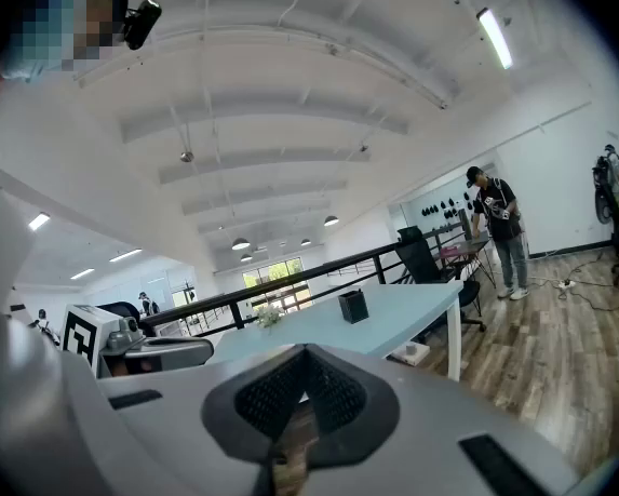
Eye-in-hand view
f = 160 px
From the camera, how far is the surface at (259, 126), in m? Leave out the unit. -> 2.79
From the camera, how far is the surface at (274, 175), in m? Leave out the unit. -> 4.39
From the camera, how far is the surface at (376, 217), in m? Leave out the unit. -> 5.58
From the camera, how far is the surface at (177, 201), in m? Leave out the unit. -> 3.67
